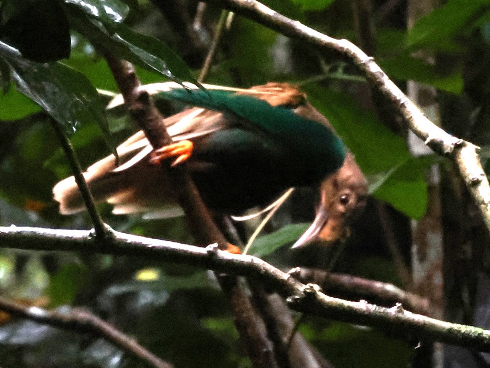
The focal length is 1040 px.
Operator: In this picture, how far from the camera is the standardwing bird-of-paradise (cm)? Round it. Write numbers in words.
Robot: Seventy-four centimetres
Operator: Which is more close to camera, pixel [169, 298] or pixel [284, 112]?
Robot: Pixel [284, 112]
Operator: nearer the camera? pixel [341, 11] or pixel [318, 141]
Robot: Pixel [318, 141]
